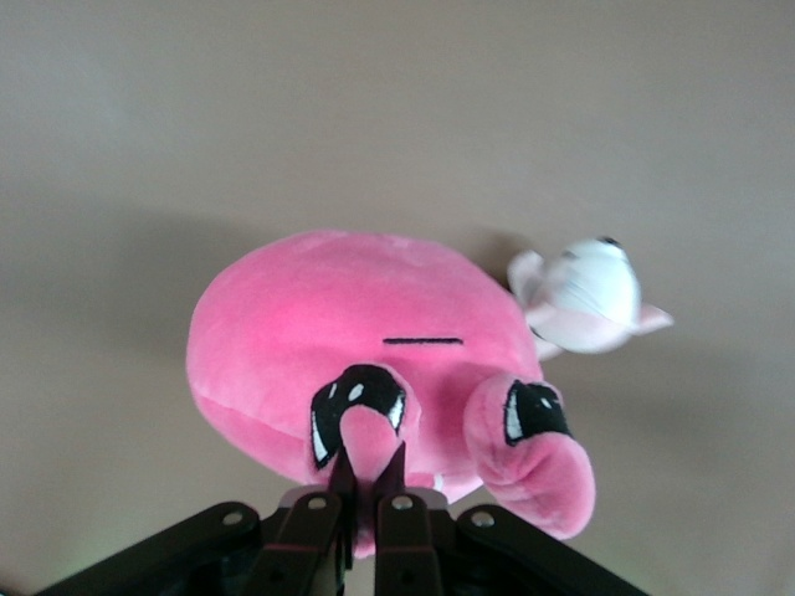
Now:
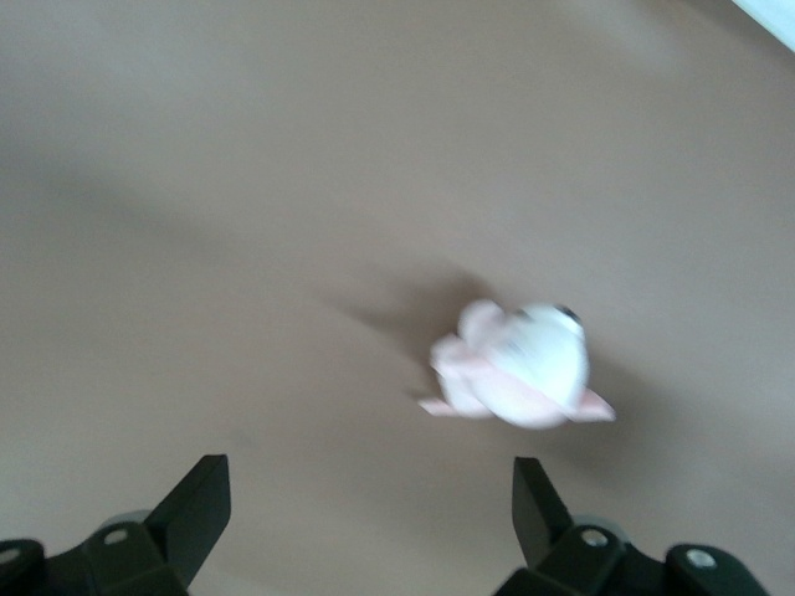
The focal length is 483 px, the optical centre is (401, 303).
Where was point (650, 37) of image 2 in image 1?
out of view
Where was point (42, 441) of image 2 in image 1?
[177, 488]
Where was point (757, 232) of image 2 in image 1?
[759, 113]
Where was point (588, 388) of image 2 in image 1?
[644, 302]
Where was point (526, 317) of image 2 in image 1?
[572, 256]
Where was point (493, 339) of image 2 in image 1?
[548, 285]
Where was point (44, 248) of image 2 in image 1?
[130, 322]
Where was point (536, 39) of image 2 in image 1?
out of view
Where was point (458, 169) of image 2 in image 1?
[468, 141]
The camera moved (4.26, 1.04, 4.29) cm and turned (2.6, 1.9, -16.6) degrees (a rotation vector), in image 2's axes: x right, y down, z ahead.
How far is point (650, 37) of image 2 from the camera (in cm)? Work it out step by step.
In image 1: out of view, so can't triangulate
Depth by eye: about 50.2 cm
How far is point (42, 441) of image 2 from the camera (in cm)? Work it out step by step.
In image 1: (177, 488)
Lens distortion: small
Without the rotation = (177, 488) rotated by (-2.6, -1.9, 16.6) degrees = (105, 440)
Shift in x = 105 - 42 = 63 px
Pixels from centre = 105 - 401 = -296 px
Depth = (focal length * move right - pixels from centre * move ahead) / shift = (483 * 4.26 - (-296) * 4.29) / 63 = (2057.58 - (-1269.84)) / 63 = 3327.42 / 63 = 52.8 cm
